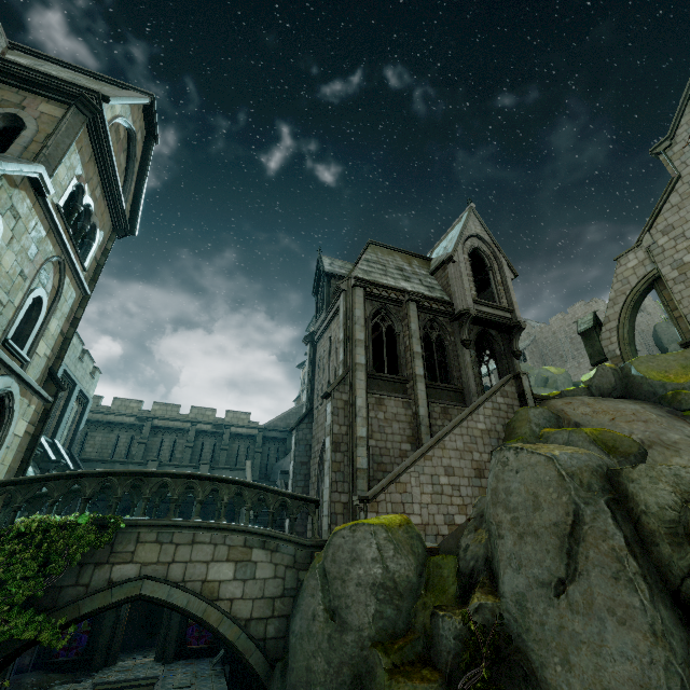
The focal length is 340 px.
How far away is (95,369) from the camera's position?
78.9 feet

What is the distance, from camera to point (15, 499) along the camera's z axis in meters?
8.30

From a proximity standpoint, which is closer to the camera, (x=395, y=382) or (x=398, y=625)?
(x=398, y=625)

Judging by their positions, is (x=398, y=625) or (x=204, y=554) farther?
(x=204, y=554)

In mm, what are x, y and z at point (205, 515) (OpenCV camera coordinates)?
(-11097, 13582, 27422)

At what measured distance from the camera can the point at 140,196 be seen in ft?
55.0

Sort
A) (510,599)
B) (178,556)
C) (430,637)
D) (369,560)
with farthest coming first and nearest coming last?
(178,556) → (369,560) → (430,637) → (510,599)

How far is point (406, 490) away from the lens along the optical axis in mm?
12352

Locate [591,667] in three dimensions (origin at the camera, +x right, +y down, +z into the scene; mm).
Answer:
(3687, 4833, 5164)

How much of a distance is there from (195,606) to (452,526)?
847 cm

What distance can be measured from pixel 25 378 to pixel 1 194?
525 centimetres

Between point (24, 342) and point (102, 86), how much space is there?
10.5 meters

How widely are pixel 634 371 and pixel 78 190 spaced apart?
80.0 feet

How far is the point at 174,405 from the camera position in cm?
3011

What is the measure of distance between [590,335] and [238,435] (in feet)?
92.0

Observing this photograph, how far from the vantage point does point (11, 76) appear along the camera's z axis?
10.7 m

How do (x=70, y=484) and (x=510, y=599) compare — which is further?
(x=70, y=484)

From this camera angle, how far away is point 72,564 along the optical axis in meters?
7.90

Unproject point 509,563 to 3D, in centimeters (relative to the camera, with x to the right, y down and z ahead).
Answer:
(319, 423, 669)

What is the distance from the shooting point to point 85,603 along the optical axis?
7.77 m

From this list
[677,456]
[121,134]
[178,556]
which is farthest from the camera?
[121,134]

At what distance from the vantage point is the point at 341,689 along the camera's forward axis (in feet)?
22.6

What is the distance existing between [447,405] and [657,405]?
8421 millimetres
